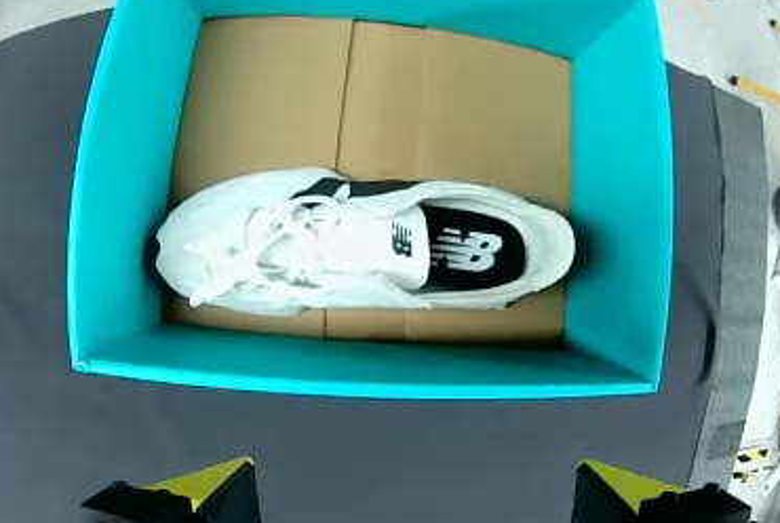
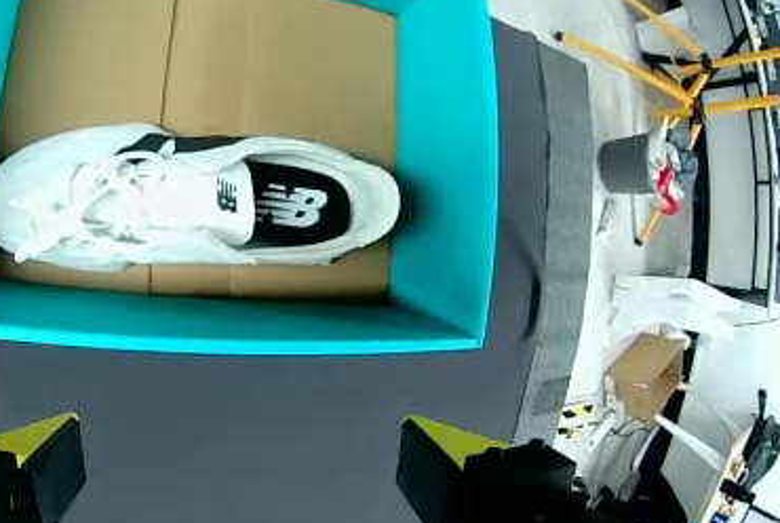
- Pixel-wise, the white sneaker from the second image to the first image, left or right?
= right
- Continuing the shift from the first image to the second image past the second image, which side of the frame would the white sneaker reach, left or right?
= left
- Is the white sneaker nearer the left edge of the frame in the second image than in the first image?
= yes
